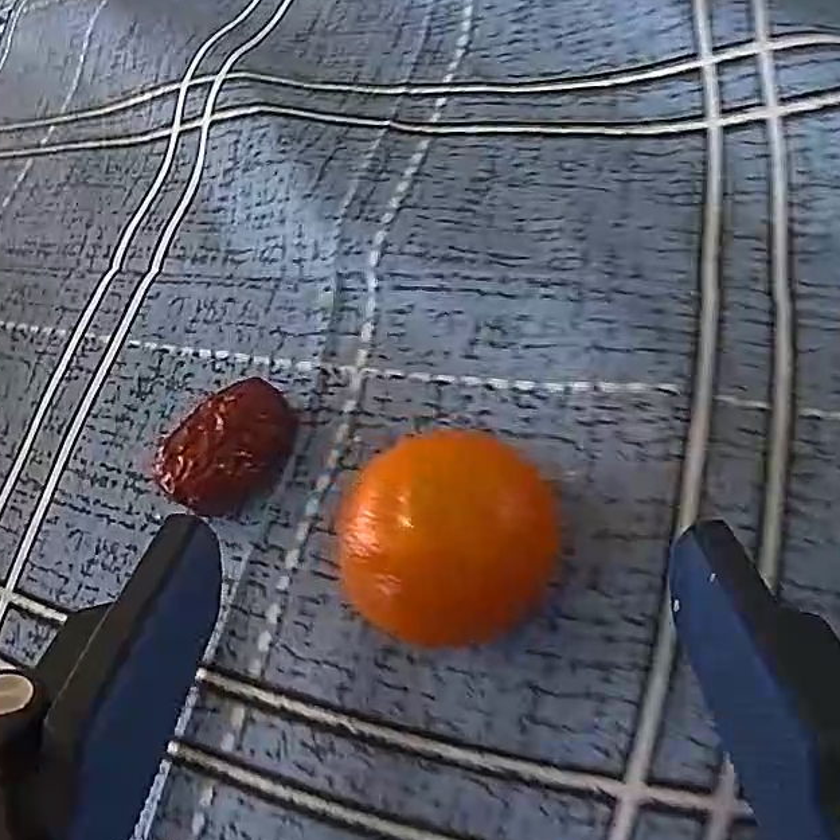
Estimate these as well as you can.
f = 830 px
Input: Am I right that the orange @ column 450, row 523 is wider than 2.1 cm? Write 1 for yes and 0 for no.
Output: 1
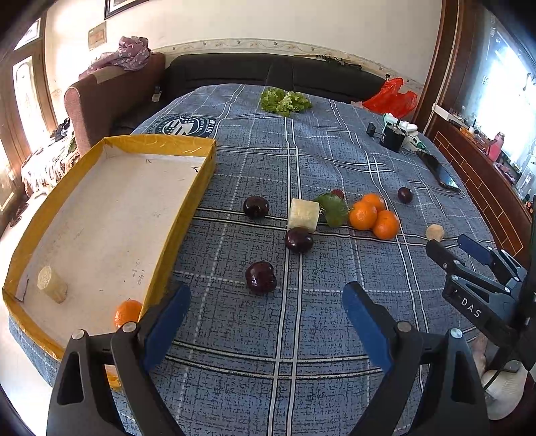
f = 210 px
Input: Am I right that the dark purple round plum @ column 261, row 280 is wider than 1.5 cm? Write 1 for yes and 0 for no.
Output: 1
